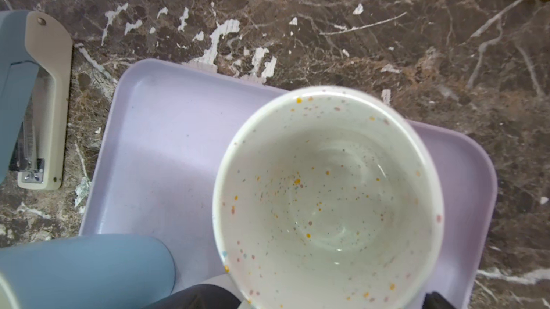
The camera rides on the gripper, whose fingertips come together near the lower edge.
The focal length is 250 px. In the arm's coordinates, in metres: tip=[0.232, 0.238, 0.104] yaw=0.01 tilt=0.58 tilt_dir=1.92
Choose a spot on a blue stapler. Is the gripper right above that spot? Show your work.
Blue stapler: at (15, 62)
Going straight down, the gripper lands at: (316, 288)
Error right in the picture ≈ -0.268 m
Error up in the picture ≈ 0.144 m
Picture right, in the arm's axes = (cos(yaw), sin(yaw)) = (cos(0.01), sin(0.01)) = (1.000, 0.010)
Picture up, in the arm's axes = (-sin(yaw), cos(yaw)) = (-0.010, 1.000)
Move = error right × picture right + error up × picture up = -0.268 × (1.000, 0.010) + 0.144 × (-0.010, 1.000) = (-0.269, 0.141) m
New position = tip + move = (0.232, 0.238) + (-0.269, 0.141) = (-0.037, 0.379) m
Length of the move = √((-0.269)² + 0.141²) = 0.304 m
Lined up (within 0.02 m)? 0.304 ≥ 0.02, so no
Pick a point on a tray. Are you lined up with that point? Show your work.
Tray: at (179, 110)
Going straight down, the gripper lands at: (316, 288)
Error right in the picture ≈ -0.136 m
Error up in the picture ≈ 0.105 m
Picture right, in the arm's axes = (cos(yaw), sin(yaw)) = (cos(0.01), sin(0.01)) = (1.000, 0.010)
Picture up, in the arm's axes = (-sin(yaw), cos(yaw)) = (-0.010, 1.000)
Move = error right × picture right + error up × picture up = -0.136 × (1.000, 0.010) + 0.105 × (-0.010, 1.000) = (-0.137, 0.104) m
New position = tip + move = (0.232, 0.238) + (-0.137, 0.104) = (0.095, 0.342) m
Length of the move = √((-0.137)² + 0.104²) = 0.172 m
Lined up (within 0.02 m)? 0.172 ≥ 0.02, so no
